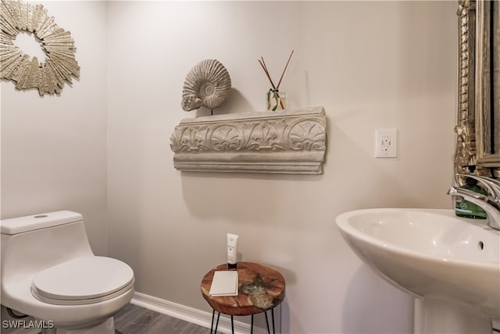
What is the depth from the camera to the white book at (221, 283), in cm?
103.8
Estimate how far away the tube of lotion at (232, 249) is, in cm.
121.4
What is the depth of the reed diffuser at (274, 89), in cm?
123.8
